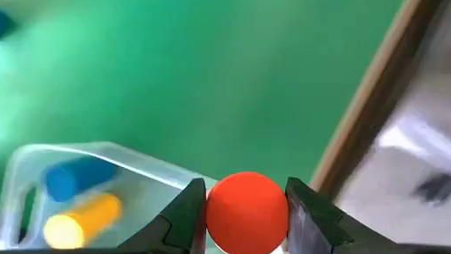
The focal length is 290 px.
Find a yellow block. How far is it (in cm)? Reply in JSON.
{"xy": [73, 227], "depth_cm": 20.8}
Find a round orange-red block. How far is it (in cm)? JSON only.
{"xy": [246, 200], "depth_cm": 9.2}
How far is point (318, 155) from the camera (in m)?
0.24
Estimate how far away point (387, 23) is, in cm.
21.5
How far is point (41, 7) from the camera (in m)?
0.25
